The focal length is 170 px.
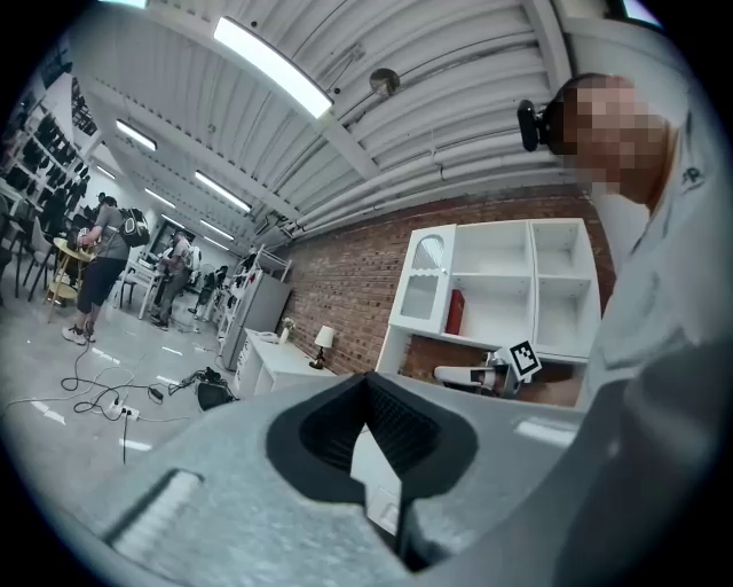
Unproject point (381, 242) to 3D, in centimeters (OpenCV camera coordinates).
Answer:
(16.8, -49.2, 179.0)

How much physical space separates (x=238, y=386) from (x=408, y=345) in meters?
1.854

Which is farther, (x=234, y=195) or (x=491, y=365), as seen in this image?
(x=234, y=195)

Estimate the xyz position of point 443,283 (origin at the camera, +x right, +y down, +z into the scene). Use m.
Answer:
(0.401, -0.027, 0.848)

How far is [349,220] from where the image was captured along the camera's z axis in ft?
7.659

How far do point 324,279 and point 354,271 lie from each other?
531 mm

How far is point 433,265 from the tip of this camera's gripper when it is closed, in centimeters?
92.1

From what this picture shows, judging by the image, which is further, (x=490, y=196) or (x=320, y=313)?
(x=320, y=313)

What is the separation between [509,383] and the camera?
0.212 m

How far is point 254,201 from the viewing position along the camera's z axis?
2.877 meters

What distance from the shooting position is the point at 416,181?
1.385 metres

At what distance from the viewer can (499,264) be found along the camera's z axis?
2.959ft

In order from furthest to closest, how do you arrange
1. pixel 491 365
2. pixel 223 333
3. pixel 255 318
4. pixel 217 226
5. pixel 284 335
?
pixel 217 226, pixel 223 333, pixel 255 318, pixel 284 335, pixel 491 365

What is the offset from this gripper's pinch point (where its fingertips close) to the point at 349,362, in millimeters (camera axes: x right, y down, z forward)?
(-149, 590, 1320)

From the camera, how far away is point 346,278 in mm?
1917

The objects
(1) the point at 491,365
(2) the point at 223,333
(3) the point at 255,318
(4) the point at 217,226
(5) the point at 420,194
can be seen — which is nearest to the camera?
(1) the point at 491,365

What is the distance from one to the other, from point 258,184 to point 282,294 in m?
1.999

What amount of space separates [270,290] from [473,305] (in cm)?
249.8

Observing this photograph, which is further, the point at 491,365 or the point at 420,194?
the point at 420,194

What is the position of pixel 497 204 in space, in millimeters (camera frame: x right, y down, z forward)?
(1050, -674, 1106)

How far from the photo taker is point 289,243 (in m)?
3.888

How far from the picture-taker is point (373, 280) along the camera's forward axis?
1640mm

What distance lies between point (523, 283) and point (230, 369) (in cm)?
318.3

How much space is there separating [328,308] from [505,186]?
209.4 cm

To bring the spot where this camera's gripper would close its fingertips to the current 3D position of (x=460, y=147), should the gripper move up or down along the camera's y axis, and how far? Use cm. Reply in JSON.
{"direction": "up", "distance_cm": 108.9}

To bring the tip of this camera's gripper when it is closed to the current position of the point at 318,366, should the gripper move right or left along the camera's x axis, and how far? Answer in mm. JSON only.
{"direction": "left", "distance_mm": 429}

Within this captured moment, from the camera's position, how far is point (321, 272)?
2.341m
